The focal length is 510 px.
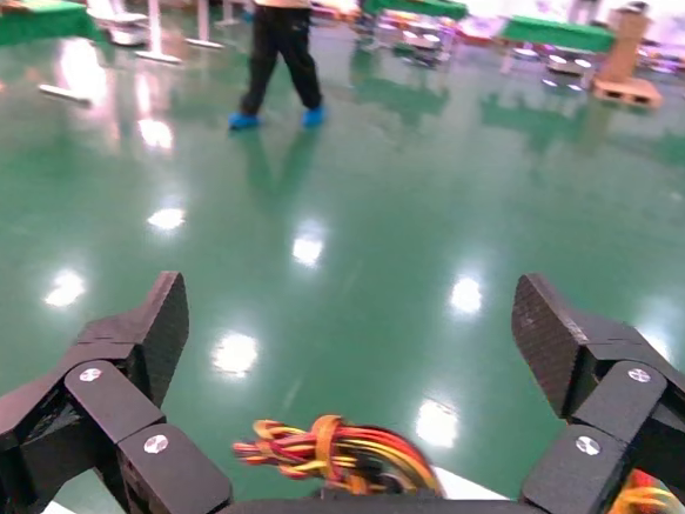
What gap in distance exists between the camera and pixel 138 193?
261.4 centimetres

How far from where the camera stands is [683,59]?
19.846 ft

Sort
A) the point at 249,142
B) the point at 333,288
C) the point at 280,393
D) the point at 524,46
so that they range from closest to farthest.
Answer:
the point at 280,393 → the point at 333,288 → the point at 249,142 → the point at 524,46

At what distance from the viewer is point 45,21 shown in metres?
3.029

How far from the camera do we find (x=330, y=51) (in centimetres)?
547.1

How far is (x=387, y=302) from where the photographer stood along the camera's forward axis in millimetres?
2062

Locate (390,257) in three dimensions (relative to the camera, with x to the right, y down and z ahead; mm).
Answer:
(213, 0, 2332)

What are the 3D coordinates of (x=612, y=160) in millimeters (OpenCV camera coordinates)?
(1818, -651, 3538)

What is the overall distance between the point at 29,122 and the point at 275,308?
248.2cm

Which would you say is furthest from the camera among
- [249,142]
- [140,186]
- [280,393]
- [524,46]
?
[524,46]

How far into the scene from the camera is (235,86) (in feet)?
13.705

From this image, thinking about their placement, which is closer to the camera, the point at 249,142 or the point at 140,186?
the point at 140,186

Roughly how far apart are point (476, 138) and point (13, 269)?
295.2 centimetres

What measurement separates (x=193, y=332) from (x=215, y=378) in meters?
0.237

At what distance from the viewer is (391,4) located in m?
5.829

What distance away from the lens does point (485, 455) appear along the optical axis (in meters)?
1.531

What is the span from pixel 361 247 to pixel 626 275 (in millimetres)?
1195

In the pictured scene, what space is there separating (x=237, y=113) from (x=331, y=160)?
0.811 metres

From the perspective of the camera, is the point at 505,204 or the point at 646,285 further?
the point at 505,204

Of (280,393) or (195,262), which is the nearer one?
(280,393)

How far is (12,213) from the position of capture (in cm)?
234.8

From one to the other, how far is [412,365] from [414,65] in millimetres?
4173

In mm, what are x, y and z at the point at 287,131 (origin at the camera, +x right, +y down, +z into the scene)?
(-378, -850, 3454)
